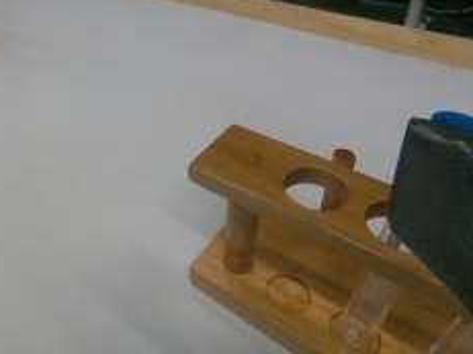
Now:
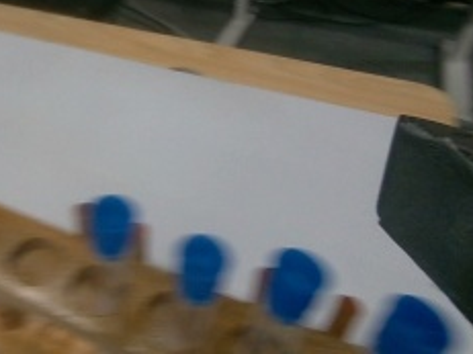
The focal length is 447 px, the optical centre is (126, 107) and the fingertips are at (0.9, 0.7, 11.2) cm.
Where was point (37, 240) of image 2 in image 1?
[312, 170]
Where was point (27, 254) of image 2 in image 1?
[292, 185]
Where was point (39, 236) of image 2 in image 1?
[312, 166]
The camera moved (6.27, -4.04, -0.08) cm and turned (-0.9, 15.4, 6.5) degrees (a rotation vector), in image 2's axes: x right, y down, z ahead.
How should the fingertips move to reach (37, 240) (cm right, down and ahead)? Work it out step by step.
Match in image 1: (312, 170)
Lens distortion: small
With the camera's turn undone = (312, 170) rotated by (0.9, -15.4, -6.5) degrees = (187, 145)
Disparity in x = 187 - 37 = 150 px
Pixels from centre = 187 - 126 = 61 px
Depth = (focal length * move right - pixels from centre * move ahead) / disparity = (447 * 6.27 - 61 * (-0.08)) / 150 = (2802.69 - (-4.88)) / 150 = 2807.57 / 150 = 18.7 cm
Right of the camera = (x - centre x) * depth / focal length = (37 - 126) * 18.7 / 447 = -3.7 cm
Down from the camera = (y - centre y) * depth / focal length = (240 - 107) * 18.7 / 447 = 5.6 cm
From the fingertips = (right, down, depth) - fingertips = (-3.7, 5.6, 18.7) - (0.9, 0.7, 11.2) = (-4.6, 4.9, 7.5) cm
Between the fingers? no
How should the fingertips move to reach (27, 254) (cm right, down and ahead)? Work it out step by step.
Match in image 1: (292, 185)
Lens distortion: small
With the camera's turn undone = (292, 185) rotated by (0.9, -15.4, -6.5) degrees = (172, 162)
Disparity in x = 172 - 27 = 145 px
Pixels from centre = 172 - 126 = 46 px
Depth = (focal length * move right - pixels from centre * move ahead) / disparity = (447 * 6.27 - 46 * (-0.08)) / 145 = (2802.69 - (-3.68)) / 145 = 2806.37 / 145 = 19.4 cm
Right of the camera = (x - centre x) * depth / focal length = (27 - 126) * 19.4 / 447 = -4.3 cm
Down from the camera = (y - centre y) * depth / focal length = (254 - 107) * 19.4 / 447 = 6.4 cm
From the fingertips = (right, down, depth) - fingertips = (-4.3, 6.4, 19.4) - (0.9, 0.7, 11.2) = (-5.2, 5.7, 8.2) cm
Between the fingers? no
